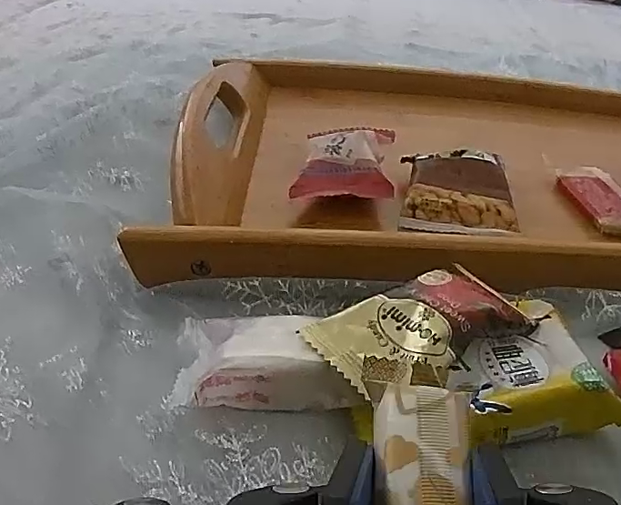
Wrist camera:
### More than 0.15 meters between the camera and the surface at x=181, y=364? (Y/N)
Y

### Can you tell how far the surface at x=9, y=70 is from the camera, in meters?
0.527 meters

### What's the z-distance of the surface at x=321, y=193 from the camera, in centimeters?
29.8 centimeters

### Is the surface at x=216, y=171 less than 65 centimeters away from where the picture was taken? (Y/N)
Y

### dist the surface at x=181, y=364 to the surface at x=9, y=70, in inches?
16.6 inches

